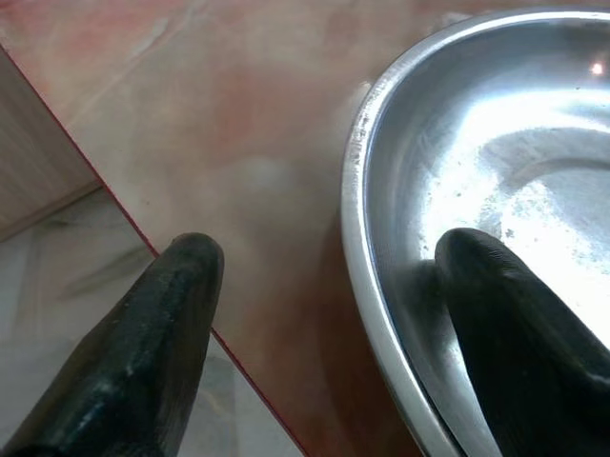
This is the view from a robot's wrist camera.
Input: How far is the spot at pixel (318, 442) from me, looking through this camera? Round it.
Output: Estimated at 10 centimetres.
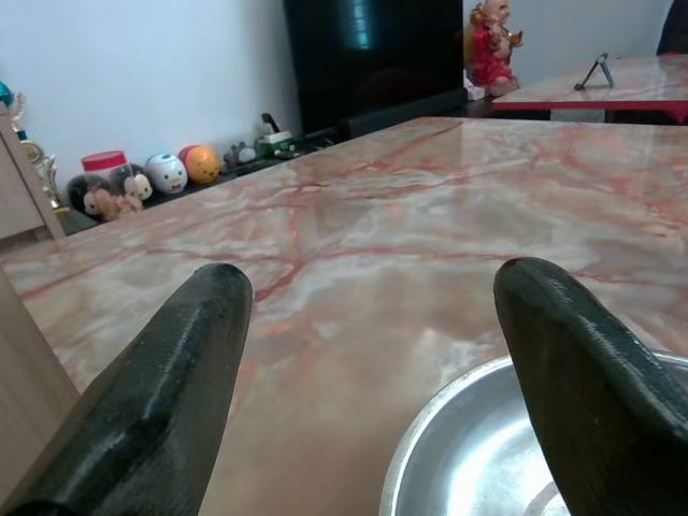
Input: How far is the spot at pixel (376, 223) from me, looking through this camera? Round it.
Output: Estimated at 48 centimetres.
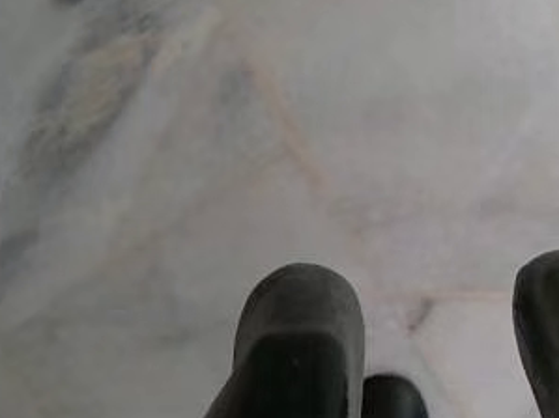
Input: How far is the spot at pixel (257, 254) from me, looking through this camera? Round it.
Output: Estimated at 65 centimetres.
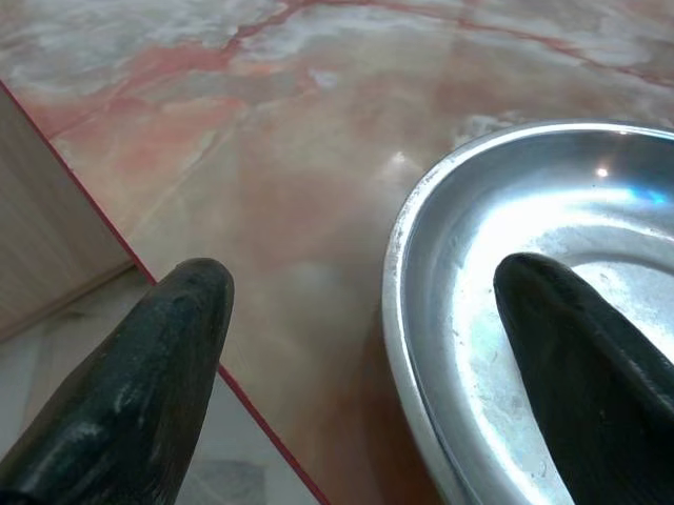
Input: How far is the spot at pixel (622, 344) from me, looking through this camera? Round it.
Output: Estimated at 7 centimetres.
